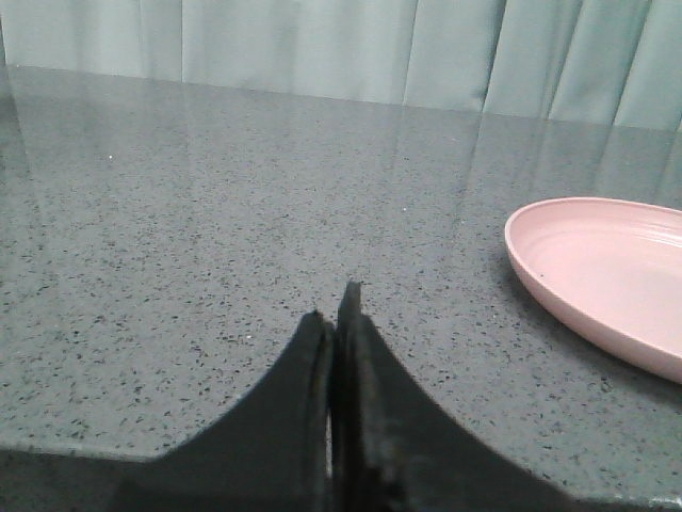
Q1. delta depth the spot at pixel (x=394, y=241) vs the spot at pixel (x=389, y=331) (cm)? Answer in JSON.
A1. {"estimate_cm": 9.0}

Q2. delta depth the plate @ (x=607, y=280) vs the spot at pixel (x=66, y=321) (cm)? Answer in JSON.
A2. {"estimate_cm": 7.4}

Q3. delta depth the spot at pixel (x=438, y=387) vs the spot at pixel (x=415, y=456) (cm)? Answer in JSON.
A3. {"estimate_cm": 15.7}

